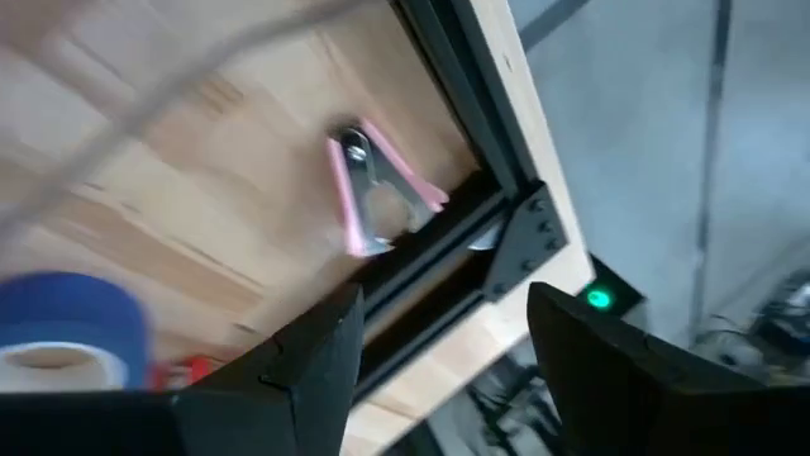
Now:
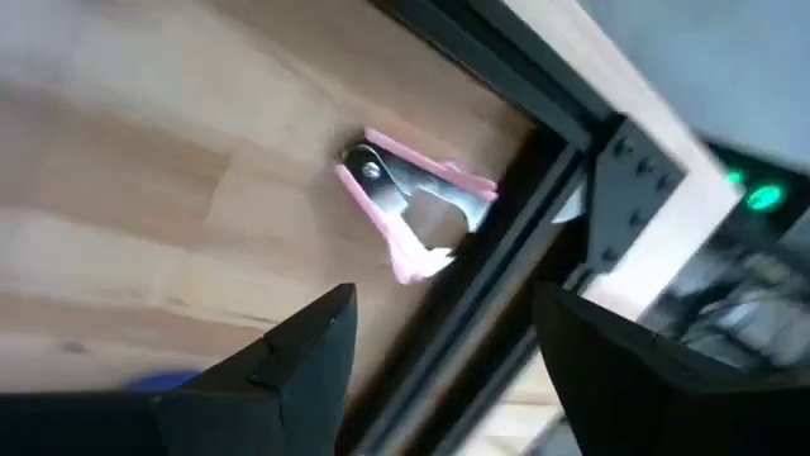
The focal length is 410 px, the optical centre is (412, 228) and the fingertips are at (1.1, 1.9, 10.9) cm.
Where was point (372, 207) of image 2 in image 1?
[348, 184]
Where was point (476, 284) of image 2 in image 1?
[398, 278]
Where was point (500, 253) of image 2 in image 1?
[424, 259]
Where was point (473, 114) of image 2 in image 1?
[439, 140]
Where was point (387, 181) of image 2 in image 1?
[362, 167]
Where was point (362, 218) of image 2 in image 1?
[330, 189]
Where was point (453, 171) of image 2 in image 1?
[418, 179]
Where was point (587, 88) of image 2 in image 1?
[527, 153]
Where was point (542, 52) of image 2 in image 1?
[509, 113]
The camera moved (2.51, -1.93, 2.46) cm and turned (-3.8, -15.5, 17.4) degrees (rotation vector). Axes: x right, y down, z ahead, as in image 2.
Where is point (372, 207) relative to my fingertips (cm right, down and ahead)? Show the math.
In image 1: (348, 184)
Lens distortion: small
Without the rotation = (348, 184) rotated by (3.8, 15.5, -17.4) degrees = (444, 162)
Shift in x = 444 - 372 = 72 px
Pixels from centre = 444 - 412 = 32 px
Depth = (focal length · move right - pixels from centre · move ahead) / shift = (410 · 2.51 - 32 · 2.46) / 72 = (1029.1 - 78.72) / 72 = 950.38 / 72 = 13.2 cm
Right of the camera = (x - centre x) · depth / focal length = (372 - 412) · 13.2 / 410 = -1.3 cm
Down from the camera = (y - centre y) · depth / focal length = (207 - 228) · 13.2 / 410 = -0.7 cm
Offset = (right, down, depth) - fingertips = (-1.3, -0.7, 13.2) - (1.1, 1.9, 10.9) = (-2.4, -2.6, 2.3) cm
Would closing now pinch that exact spot? no
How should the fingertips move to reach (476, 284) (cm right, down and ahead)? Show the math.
In image 1: (398, 278)
Lens distortion: small
Without the rotation = (398, 278) rotated by (3.8, 15.5, -17.4) degrees = (521, 237)
Shift in y = 237 - 284 = -47 px
Pixels from centre = 237 - 228 = 9 px
Depth = (focal length · move down - pixels from centre · move ahead) / shift = (410 · (-1.93) - 9 · 2.46) / (-47) = (-791.3 - 22.14) / (-47) = -813.44 / (-47) = 17.3 cm
Right of the camera = (x - centre x) · depth / focal length = (476 - 412) · 17.3 / 410 = 2.7 cm
Down from the camera = (y - centre y) · depth / focal length = (284 - 228) · 17.3 / 410 = 2.4 cm
Offset = (right, down, depth) - fingertips = (2.7, 2.4, 17.3) - (1.1, 1.9, 10.9) = (1.6, 0.5, 6.4) cm
Would closing now pinch that exact spot? no
